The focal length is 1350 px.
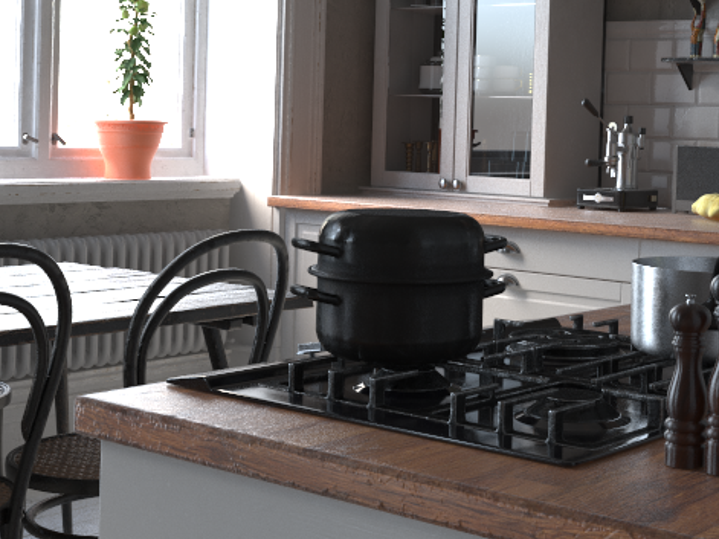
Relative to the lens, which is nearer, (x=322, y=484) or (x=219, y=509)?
(x=322, y=484)

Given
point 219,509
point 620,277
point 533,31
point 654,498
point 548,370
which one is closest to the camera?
point 654,498

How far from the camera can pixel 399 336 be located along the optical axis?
1.32m

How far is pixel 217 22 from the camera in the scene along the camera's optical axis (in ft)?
16.4

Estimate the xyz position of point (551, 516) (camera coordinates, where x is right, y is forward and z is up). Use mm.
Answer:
(138, 976, -177)

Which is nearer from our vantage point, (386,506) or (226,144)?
(386,506)

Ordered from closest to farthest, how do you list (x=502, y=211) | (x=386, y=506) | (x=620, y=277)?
(x=386, y=506) → (x=620, y=277) → (x=502, y=211)

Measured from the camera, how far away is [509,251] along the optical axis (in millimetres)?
4108

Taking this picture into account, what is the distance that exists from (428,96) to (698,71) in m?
0.99

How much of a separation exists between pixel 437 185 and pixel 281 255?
7.37 ft

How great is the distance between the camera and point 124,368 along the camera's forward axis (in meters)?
2.53

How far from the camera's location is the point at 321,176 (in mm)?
5021

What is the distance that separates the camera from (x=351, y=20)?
16.6ft

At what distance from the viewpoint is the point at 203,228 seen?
492cm

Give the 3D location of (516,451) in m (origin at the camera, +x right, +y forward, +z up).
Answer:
(0.13, 1.11, -0.15)

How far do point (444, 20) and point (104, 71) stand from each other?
472cm

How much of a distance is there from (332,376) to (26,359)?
10.4 feet

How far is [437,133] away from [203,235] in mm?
901

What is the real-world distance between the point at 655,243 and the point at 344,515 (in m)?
2.80

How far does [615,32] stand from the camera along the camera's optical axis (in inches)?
187

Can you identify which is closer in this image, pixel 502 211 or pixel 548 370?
pixel 548 370

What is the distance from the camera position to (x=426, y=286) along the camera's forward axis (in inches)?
51.7

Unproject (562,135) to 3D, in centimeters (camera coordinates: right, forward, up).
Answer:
(70, 463, 46)
